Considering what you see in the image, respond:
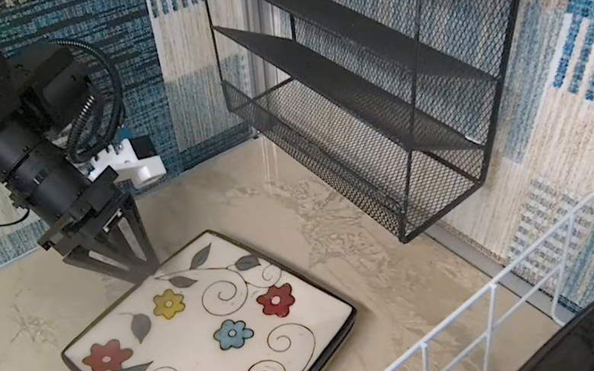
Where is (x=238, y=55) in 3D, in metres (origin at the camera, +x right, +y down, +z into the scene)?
(-0.089, -0.175, 0.779)

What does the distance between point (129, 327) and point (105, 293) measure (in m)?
0.10

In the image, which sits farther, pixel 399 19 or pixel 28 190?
pixel 399 19

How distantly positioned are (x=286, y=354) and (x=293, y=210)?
233 mm

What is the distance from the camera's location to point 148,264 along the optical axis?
1.732 feet

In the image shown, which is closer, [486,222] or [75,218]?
[75,218]

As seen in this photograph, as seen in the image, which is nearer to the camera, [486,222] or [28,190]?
[28,190]

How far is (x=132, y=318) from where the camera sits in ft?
1.69

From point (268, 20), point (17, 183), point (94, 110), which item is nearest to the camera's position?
point (17, 183)

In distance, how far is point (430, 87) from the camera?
0.57 metres

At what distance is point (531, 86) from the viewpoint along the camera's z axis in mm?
517

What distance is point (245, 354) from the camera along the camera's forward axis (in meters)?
0.49

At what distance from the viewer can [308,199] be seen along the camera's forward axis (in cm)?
70.0

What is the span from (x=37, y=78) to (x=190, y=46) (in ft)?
1.05

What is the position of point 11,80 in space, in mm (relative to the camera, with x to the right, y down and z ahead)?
(-244, -82, 436)

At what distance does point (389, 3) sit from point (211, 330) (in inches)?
15.42

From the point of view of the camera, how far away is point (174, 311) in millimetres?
525

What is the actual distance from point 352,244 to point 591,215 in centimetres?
25.2

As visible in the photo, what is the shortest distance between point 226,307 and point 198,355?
6.0cm

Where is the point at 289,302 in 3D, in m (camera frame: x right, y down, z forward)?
(-0.010, 0.116, 0.534)

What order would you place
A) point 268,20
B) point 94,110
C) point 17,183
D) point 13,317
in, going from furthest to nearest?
point 268,20 → point 13,317 → point 94,110 → point 17,183

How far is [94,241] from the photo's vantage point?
47.8 cm

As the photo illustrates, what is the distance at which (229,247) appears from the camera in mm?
588
